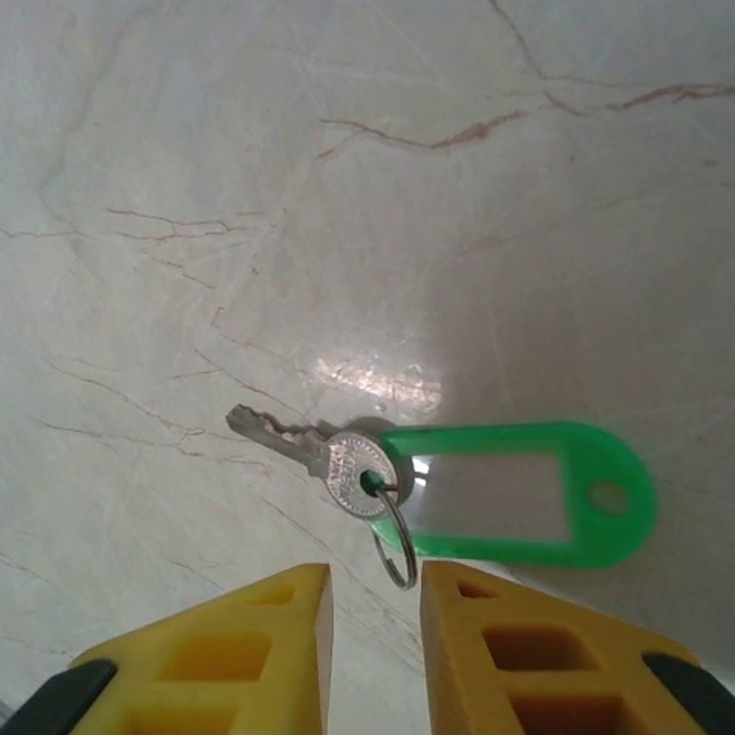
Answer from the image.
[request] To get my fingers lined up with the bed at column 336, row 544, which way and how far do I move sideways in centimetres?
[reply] I can't tell, because I don't see any bed.
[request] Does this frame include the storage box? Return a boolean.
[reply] False
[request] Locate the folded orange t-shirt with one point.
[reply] This image doesn't seem to have a folded orange t-shirt in it.
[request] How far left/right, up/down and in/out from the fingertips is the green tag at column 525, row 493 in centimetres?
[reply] 2.3 centimeters to the right, 1.5 centimeters up and 0.7 centimeters forward to reach the green tag at column 525, row 493.
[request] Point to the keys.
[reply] column 319, row 449
